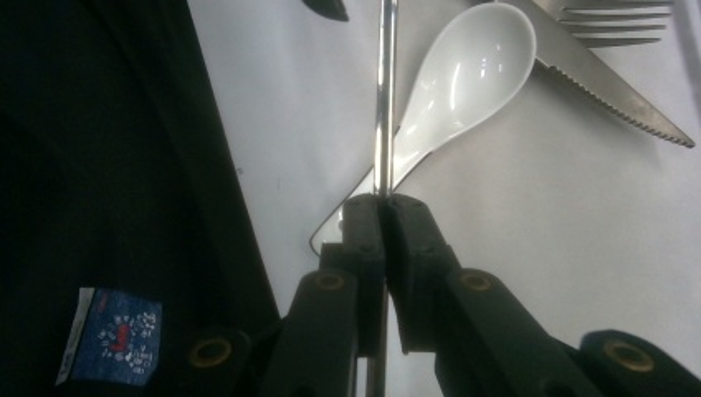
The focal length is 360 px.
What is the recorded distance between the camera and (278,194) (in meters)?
0.172

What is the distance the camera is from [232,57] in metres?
0.171

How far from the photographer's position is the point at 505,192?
17.2cm

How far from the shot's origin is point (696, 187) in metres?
0.171

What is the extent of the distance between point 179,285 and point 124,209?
0.170 ft

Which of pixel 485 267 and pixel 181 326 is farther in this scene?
pixel 181 326

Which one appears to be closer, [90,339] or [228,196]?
[228,196]

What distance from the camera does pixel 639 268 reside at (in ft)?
0.565

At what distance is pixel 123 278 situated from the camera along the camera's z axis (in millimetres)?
202

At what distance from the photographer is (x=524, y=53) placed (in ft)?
0.496

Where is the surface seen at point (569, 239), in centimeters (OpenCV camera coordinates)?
(10.6, 1.9, 17.2)

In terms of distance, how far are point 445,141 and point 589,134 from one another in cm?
7.3

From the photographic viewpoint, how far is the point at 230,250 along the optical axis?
183mm

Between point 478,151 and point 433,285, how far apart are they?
119 millimetres

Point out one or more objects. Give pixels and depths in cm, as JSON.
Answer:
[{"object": "white spoon", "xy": [472, 75], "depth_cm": 15.8}]

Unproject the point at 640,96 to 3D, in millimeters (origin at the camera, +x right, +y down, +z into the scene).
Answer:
(128, -45, 157)

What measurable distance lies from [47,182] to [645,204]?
12.08 inches
